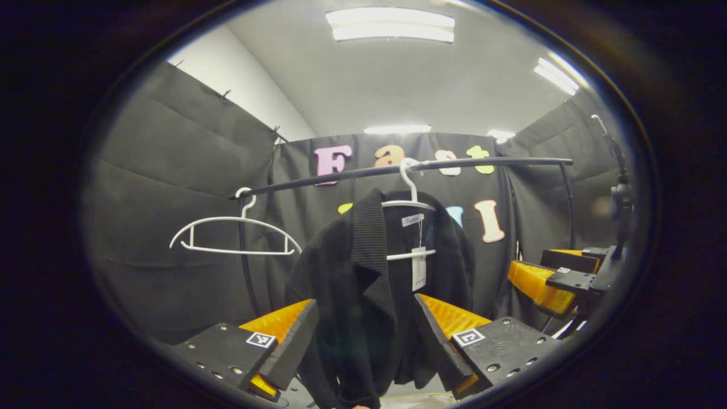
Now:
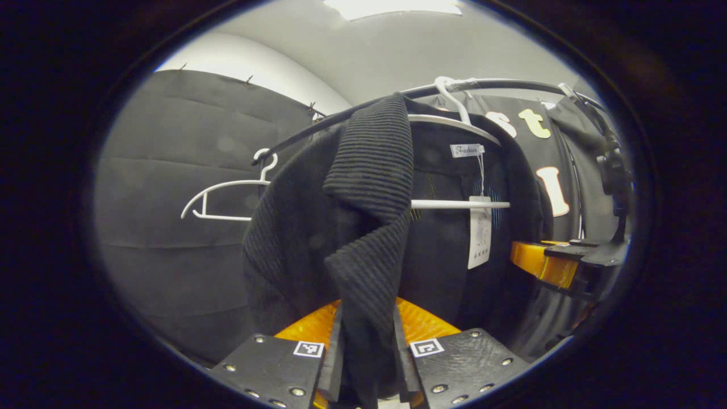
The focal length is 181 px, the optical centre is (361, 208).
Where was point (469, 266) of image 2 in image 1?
[413, 289]
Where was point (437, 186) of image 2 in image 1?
[391, 244]
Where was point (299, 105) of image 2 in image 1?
[265, 129]
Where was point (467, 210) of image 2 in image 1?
[410, 257]
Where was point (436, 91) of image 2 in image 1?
[398, 170]
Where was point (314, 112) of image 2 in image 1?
[277, 136]
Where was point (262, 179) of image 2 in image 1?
[243, 217]
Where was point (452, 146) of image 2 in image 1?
[403, 219]
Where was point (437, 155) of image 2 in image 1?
[393, 226]
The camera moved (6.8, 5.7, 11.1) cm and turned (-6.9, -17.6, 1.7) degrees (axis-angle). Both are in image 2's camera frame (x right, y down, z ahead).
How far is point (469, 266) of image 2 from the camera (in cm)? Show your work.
Match in image 1: (413, 289)
Lens distortion: too large to triangulate
Estimated depth ≈ 16.5 cm
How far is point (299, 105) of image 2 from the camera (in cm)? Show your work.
Match in image 1: (265, 129)
Lens distortion: too large to triangulate
Estimated depth ≈ 118.3 cm
